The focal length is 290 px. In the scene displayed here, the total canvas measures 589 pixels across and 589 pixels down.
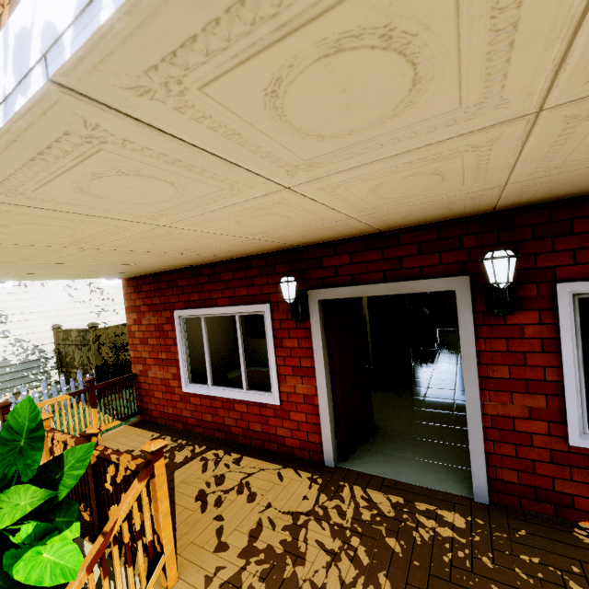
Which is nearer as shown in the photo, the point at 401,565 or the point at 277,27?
the point at 277,27

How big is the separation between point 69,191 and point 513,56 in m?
1.60

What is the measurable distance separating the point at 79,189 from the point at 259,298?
2.96 meters

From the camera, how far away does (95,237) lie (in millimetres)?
2154

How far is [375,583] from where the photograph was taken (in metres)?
2.23

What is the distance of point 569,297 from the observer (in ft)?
8.11

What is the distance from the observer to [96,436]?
9.68 feet

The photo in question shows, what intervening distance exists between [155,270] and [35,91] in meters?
4.49

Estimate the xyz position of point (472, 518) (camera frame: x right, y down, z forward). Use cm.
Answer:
(165, 207, 273)

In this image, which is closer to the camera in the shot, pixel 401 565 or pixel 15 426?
pixel 15 426

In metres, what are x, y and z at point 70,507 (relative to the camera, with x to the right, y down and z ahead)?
(-1.56, 1.48, 2.05)

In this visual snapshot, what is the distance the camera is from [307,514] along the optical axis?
2.97 m

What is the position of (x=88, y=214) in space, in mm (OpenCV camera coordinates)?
(-1122, -434, 1606)

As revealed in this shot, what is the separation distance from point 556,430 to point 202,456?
417 cm

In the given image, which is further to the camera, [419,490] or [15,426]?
[419,490]

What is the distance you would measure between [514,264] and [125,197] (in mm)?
2884

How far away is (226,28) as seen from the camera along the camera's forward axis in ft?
1.85

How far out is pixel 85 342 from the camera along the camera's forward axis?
33.4ft

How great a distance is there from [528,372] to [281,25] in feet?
10.6

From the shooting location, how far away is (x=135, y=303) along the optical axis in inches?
221

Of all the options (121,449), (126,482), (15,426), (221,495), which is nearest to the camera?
(15,426)

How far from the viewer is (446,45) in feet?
2.17

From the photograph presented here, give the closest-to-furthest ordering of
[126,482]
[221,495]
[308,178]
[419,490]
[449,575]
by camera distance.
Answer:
[308,178] < [449,575] < [126,482] < [419,490] < [221,495]
